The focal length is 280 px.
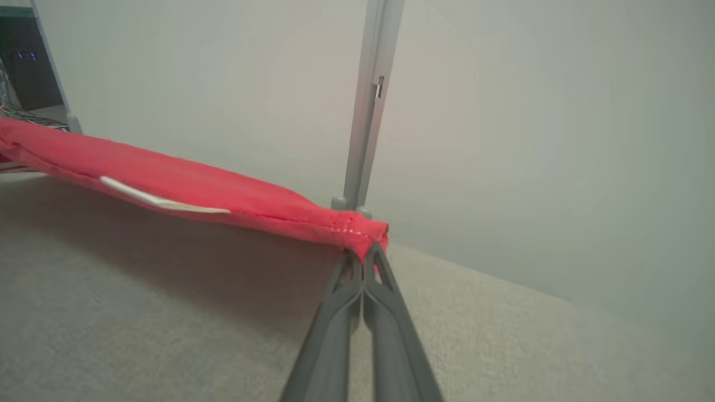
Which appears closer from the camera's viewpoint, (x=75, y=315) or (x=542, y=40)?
(x=75, y=315)

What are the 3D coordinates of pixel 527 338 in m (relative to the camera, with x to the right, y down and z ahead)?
(0.145, 0.098, 0.231)

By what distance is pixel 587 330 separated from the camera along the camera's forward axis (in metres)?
0.26

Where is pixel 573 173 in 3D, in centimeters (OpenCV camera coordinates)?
(34.2, -7.9, 42.7)

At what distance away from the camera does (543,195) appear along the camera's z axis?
1.505 feet

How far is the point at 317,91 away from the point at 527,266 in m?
0.53

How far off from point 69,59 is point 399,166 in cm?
99.2

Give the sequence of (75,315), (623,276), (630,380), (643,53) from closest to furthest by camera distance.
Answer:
1. (75,315)
2. (630,380)
3. (643,53)
4. (623,276)

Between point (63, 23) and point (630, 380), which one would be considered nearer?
point (630, 380)

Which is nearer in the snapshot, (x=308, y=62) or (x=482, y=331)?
(x=482, y=331)

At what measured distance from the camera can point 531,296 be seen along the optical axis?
288 millimetres

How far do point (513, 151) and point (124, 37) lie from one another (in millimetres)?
900

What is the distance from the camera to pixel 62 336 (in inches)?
6.33

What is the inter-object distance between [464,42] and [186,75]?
601 millimetres

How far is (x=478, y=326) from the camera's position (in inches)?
9.17

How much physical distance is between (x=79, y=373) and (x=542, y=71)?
22.44 inches

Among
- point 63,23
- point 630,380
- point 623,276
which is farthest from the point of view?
point 63,23

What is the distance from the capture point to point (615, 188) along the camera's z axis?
16.28 inches

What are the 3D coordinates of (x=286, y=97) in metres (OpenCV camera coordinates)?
(-0.146, -0.260, 0.565)

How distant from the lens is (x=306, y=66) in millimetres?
521

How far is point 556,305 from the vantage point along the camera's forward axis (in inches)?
11.05

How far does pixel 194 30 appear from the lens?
22.25 inches

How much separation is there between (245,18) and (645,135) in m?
0.69
